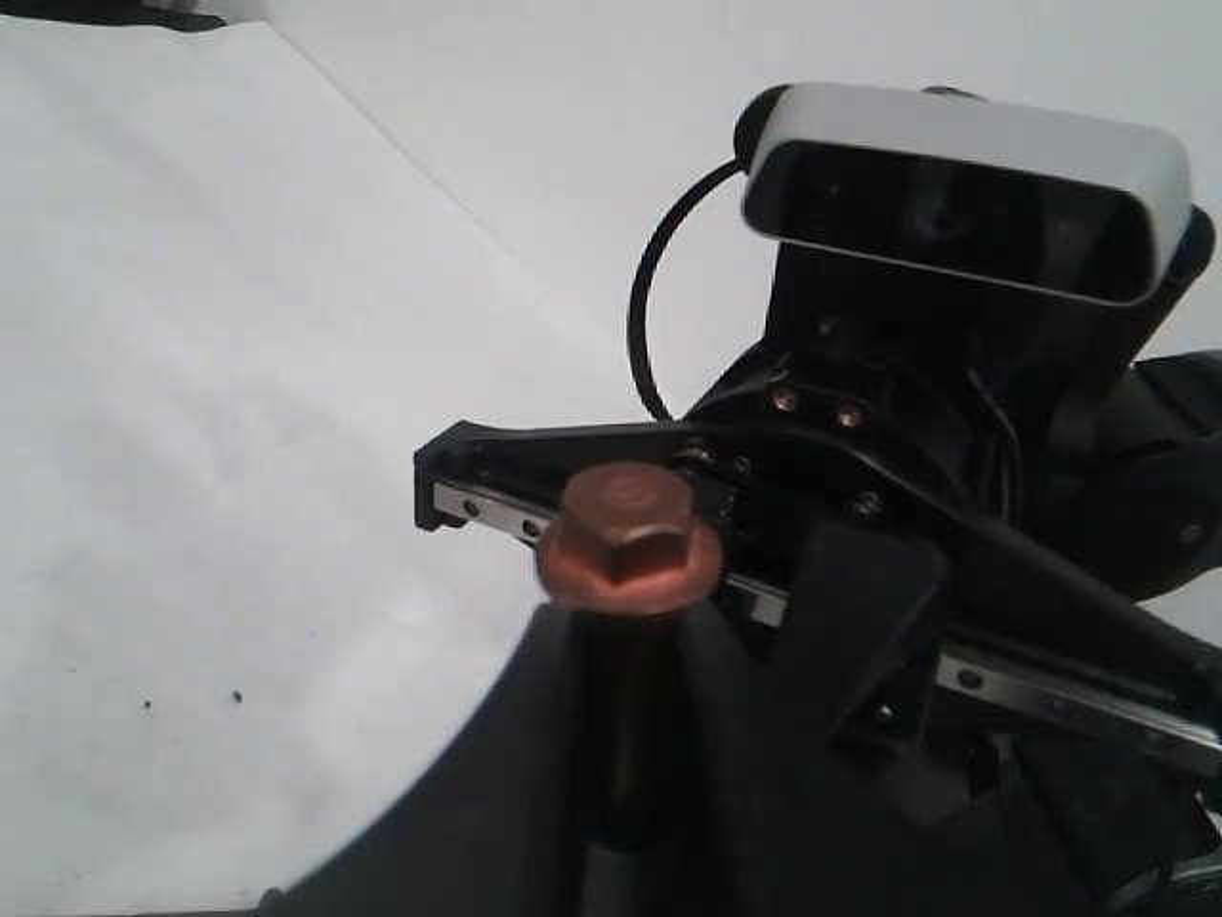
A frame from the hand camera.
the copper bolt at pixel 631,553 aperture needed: 1.8 centimeters.
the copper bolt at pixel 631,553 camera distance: 8.9 centimeters.
